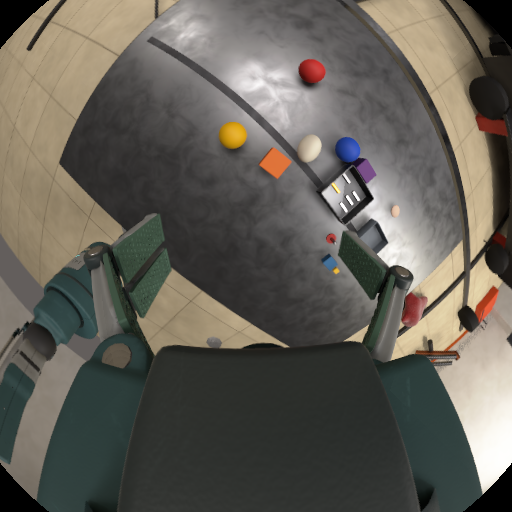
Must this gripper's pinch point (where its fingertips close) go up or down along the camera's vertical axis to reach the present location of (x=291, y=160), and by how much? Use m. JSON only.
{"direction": "up", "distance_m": 0.229}

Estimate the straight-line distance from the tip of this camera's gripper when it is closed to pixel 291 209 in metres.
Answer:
0.377

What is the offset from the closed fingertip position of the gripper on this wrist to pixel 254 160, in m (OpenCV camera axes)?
(-0.001, -0.226, 0.280)

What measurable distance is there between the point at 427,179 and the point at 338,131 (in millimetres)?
379

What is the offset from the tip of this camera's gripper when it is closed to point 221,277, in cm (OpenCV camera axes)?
(-10.8, 8.0, 44.9)

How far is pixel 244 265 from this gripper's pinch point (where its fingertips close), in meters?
0.432

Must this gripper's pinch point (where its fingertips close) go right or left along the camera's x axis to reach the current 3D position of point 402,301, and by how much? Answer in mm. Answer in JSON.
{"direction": "right", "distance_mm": 90}

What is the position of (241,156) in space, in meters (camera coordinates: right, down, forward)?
(-0.036, -0.246, 0.449)

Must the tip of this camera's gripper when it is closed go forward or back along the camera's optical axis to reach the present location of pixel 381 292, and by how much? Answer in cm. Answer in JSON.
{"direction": "back", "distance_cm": 5.5}

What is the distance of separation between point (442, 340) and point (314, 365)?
513.4cm

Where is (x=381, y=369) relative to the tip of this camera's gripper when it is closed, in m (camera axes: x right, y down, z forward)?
(0.035, 0.041, -0.137)

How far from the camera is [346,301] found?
700 mm

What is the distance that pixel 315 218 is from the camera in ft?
1.756

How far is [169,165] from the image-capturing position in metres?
0.448

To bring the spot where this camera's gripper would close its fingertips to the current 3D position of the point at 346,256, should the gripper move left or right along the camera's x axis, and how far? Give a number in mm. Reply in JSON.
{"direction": "right", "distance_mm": 83}

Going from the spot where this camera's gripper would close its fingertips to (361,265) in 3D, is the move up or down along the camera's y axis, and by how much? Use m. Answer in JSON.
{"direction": "down", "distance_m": 0.019}

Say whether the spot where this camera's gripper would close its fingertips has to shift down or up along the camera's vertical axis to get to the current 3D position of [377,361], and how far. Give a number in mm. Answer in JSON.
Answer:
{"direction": "down", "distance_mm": 52}

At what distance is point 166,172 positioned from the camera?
457 mm

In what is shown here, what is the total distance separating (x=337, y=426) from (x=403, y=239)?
0.767 meters

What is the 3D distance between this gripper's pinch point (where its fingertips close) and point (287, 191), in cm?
36.7
